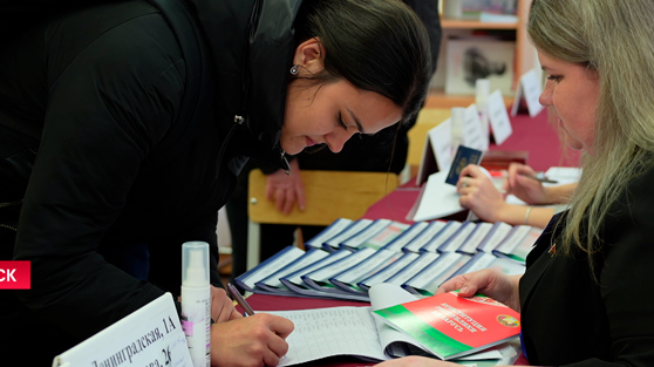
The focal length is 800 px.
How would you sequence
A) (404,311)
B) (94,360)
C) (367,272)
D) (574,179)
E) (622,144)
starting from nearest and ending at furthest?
(94,360) → (622,144) → (404,311) → (367,272) → (574,179)

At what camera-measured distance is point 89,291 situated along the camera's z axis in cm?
117

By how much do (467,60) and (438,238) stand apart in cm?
356

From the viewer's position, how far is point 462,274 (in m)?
1.55

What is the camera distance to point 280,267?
1.75 metres

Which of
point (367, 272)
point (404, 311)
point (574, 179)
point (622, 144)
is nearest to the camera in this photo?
point (622, 144)

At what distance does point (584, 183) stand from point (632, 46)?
0.21 meters

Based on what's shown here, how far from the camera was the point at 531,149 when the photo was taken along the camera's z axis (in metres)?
3.43

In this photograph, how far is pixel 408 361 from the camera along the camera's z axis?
109 cm

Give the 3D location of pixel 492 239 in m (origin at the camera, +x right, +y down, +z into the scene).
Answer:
(0.41, 0.14, 1.97)

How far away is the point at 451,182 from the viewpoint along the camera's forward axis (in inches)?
97.8

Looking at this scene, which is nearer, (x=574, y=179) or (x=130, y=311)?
(x=130, y=311)

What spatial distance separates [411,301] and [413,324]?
129 mm

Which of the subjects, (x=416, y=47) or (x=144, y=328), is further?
(x=416, y=47)

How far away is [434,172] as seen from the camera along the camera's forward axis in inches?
114

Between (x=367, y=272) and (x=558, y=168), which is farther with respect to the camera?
(x=558, y=168)

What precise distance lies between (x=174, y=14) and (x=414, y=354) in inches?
25.9

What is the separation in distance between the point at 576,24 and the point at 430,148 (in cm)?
167

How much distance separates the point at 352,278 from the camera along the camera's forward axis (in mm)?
1651

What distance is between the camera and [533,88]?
181 inches

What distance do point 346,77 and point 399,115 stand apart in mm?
142

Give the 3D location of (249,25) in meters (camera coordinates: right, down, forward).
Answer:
(-0.13, -0.26, 1.30)

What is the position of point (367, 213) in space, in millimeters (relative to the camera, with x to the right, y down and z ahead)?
(123, 93, 2419)
